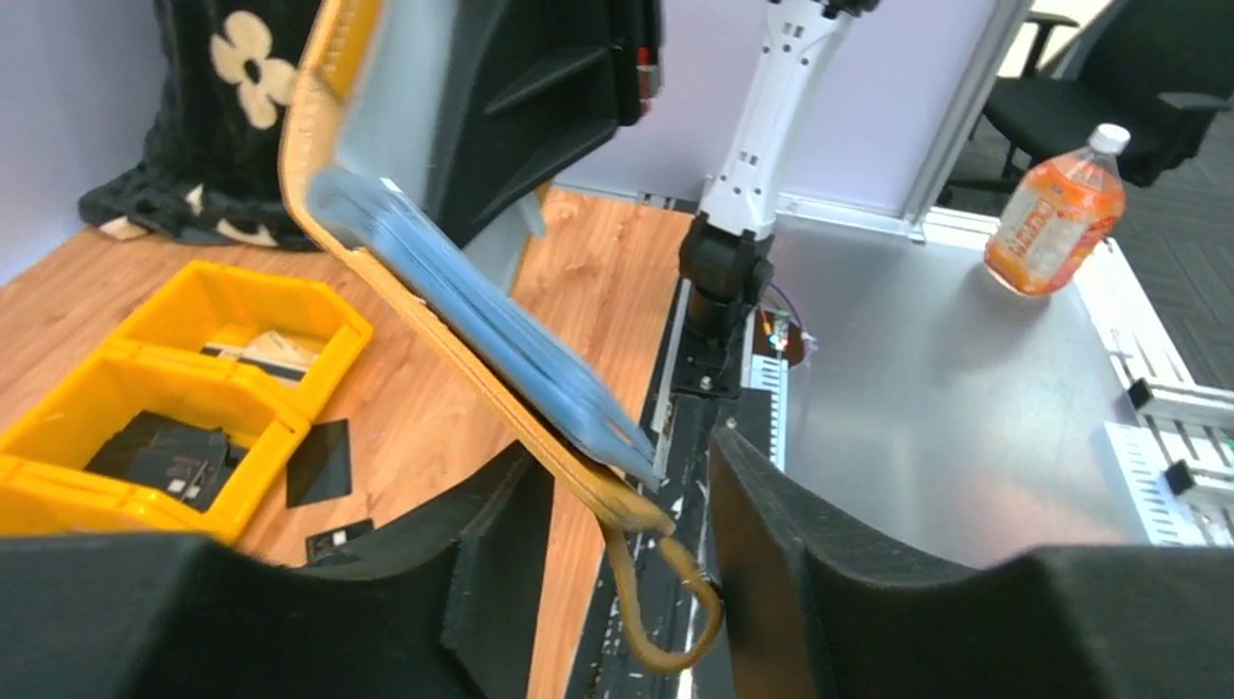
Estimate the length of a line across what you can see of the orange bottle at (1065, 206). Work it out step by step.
True size ~ 10.9 cm
Endpoints: (1027, 175), (1103, 238)
Size in pixels = sqrt((1103 - 1027)**2 + (238 - 175)**2) = 99 px
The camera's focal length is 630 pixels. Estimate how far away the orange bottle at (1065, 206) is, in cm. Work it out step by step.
Depth = focal length * true size / size in pixels = 630 * 10.9 / 99 = 69.4 cm
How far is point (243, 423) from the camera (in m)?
0.54
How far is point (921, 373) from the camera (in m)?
0.69
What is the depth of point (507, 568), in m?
0.10
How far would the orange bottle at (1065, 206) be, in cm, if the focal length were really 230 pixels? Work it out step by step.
Depth = focal length * true size / size in pixels = 230 * 10.9 / 99 = 25.3 cm
